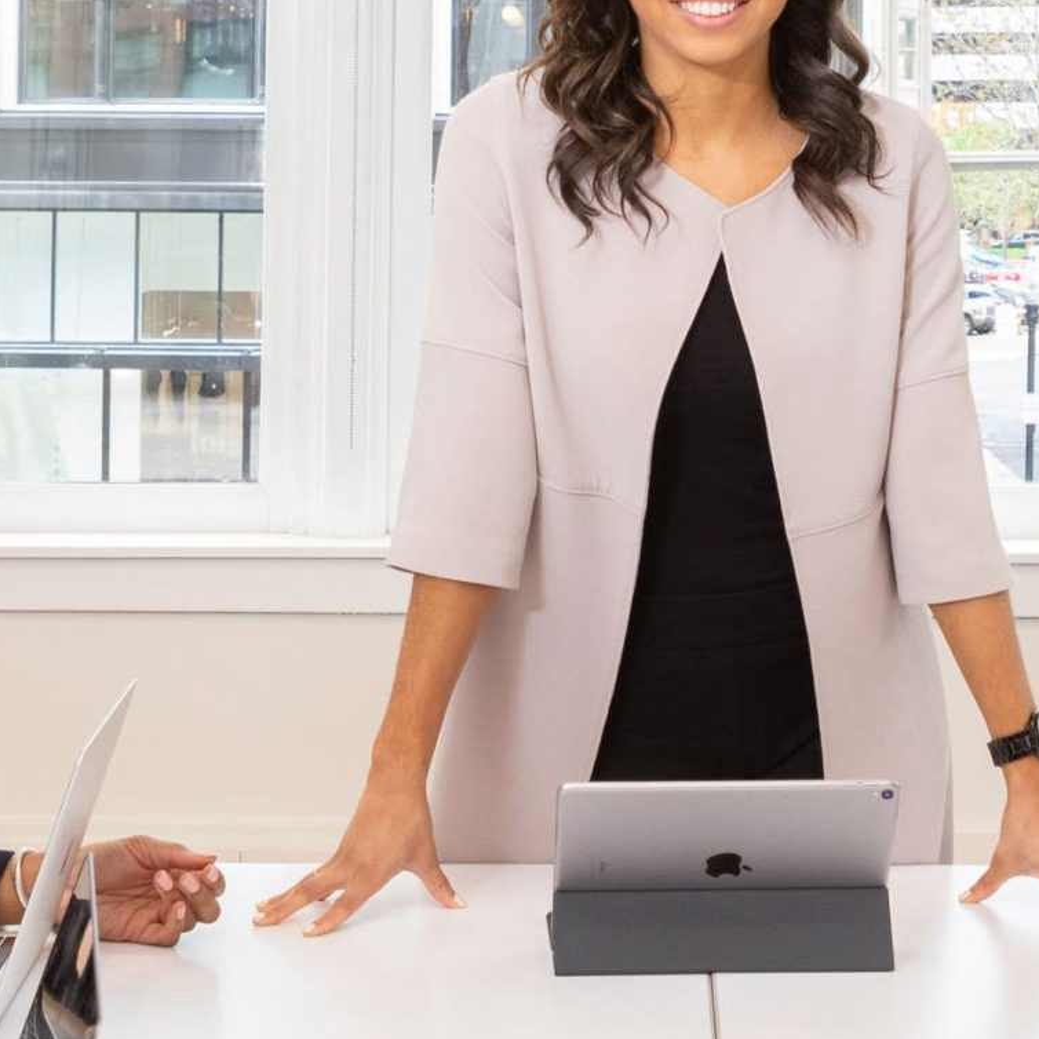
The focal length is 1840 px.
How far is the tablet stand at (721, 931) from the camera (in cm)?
136.9
